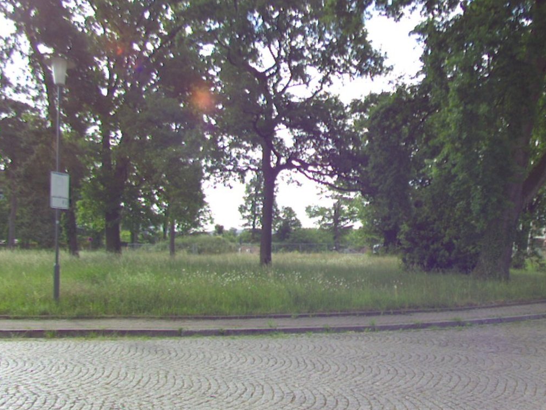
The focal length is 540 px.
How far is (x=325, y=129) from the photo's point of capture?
25.1 m

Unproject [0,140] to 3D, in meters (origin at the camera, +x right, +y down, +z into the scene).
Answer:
(-31.54, -7.20, 67.82)

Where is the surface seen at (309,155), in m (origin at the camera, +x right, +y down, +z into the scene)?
(2.25, -2.87, 32.73)

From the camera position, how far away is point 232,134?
26.0 m

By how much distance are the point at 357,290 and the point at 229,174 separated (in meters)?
18.4

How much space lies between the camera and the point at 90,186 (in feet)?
128

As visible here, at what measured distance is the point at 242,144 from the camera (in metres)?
21.4

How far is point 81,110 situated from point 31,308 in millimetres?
25623

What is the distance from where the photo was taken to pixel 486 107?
1151cm

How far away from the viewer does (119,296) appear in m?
12.1

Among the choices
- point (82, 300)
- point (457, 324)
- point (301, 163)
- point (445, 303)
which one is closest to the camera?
point (457, 324)

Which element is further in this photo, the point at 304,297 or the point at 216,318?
the point at 304,297

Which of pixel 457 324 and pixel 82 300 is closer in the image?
pixel 457 324

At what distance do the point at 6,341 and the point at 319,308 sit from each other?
5.97 metres

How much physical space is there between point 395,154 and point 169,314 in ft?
33.9

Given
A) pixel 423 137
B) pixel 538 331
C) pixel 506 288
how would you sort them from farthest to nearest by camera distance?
pixel 423 137, pixel 506 288, pixel 538 331

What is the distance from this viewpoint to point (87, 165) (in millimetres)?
37647

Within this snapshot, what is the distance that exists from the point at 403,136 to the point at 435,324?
413 inches

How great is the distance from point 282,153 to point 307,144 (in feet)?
18.7

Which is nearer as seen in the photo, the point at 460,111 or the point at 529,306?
the point at 460,111

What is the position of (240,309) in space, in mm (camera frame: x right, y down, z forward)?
(-663, 2164, 11657)

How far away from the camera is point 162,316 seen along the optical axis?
37.4ft

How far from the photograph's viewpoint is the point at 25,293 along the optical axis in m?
12.7
